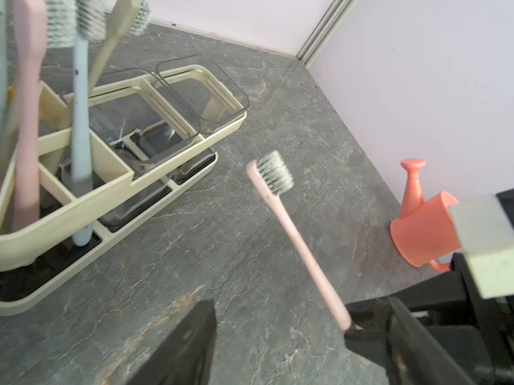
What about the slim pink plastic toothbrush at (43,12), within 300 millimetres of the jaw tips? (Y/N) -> Y
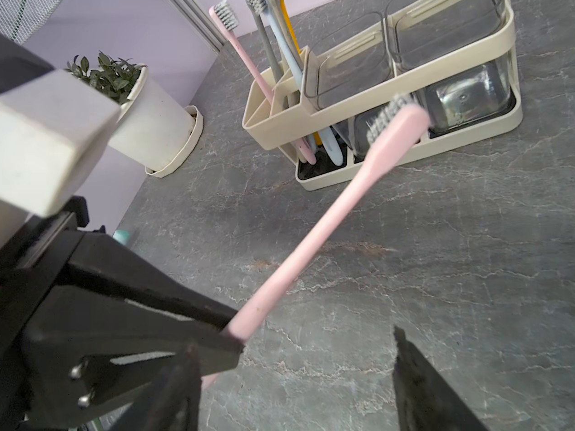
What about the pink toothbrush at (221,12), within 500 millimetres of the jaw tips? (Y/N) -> Y
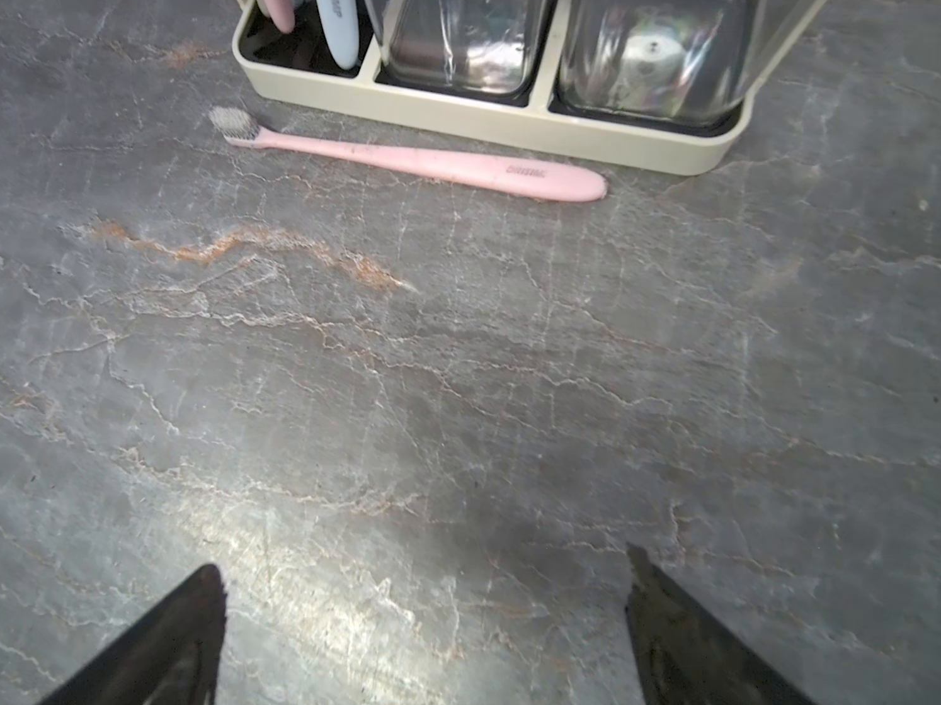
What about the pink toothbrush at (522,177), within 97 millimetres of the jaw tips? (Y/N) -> N
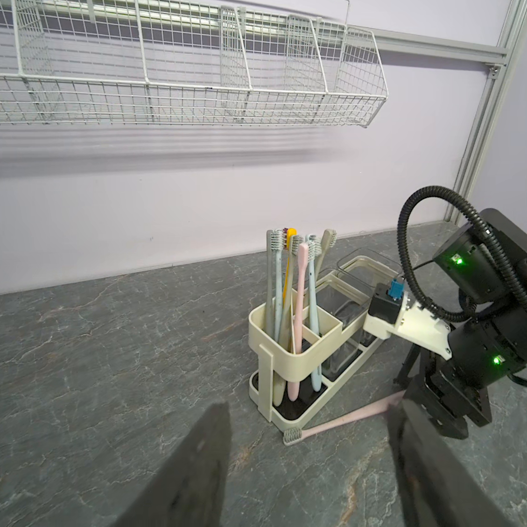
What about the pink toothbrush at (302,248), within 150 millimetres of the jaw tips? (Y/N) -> N
